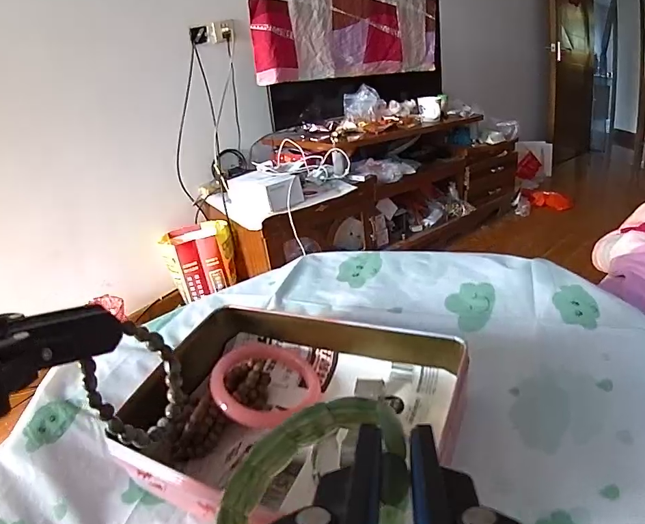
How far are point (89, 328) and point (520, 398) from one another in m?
0.257

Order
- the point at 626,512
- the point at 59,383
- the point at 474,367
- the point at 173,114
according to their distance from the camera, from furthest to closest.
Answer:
the point at 173,114, the point at 59,383, the point at 474,367, the point at 626,512

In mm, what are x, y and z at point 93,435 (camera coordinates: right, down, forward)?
(-179, 120, 265)

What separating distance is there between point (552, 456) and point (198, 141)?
1.509 metres

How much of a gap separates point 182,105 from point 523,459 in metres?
1.508

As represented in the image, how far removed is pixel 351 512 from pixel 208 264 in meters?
1.354

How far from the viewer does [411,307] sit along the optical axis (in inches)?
14.06

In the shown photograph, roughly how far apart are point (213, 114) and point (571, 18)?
284.4 cm

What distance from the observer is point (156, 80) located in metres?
1.304

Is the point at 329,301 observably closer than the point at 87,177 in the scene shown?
Yes

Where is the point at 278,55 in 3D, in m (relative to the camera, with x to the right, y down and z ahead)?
(-0.174, -0.720, 1.331)

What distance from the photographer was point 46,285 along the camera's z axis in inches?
50.09

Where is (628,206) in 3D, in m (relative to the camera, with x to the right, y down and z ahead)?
(1.885, -0.433, 2.120)

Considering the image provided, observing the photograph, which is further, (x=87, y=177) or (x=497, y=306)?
(x=87, y=177)

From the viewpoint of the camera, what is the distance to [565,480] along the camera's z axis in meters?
0.183

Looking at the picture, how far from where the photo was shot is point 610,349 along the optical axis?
0.262 m

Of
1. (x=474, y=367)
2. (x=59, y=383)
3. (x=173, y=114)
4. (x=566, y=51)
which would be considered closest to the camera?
(x=474, y=367)

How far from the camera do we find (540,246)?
1.702 meters

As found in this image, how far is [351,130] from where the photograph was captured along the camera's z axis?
1426 millimetres

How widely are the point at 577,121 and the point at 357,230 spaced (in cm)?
272.9

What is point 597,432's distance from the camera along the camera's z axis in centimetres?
20.5

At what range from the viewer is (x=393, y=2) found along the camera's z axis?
1524 mm

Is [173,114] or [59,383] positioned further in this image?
[173,114]
